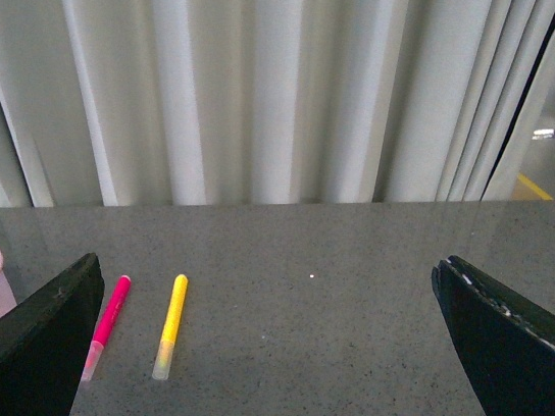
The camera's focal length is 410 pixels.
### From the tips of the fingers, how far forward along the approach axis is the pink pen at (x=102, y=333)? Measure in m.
0.211 m

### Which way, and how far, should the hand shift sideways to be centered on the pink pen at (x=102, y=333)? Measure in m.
Left by 0.143 m

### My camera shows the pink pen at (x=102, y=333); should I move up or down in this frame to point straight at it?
Down

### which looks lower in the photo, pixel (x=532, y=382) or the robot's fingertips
Pixel (x=532, y=382)

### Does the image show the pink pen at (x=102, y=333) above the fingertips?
No

